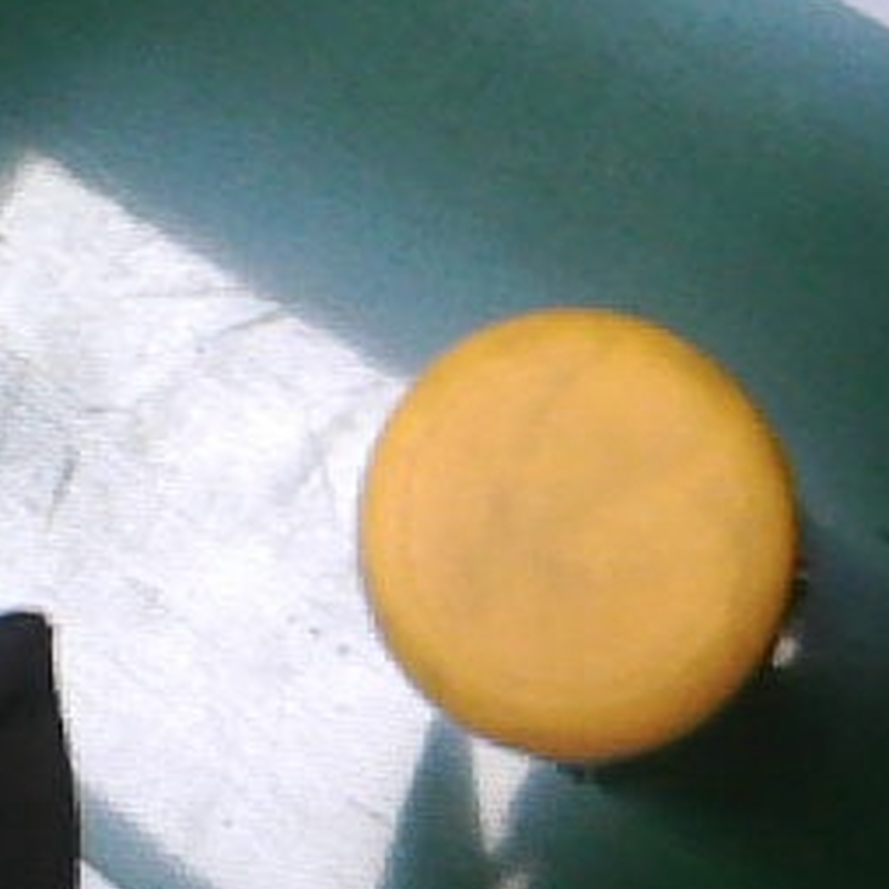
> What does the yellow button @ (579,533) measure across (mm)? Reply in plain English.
The breadth of the yellow button @ (579,533) is about 39 mm.
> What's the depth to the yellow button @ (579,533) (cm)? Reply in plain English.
Seen from the camera, the yellow button @ (579,533) lies at a depth of 14.9 cm.
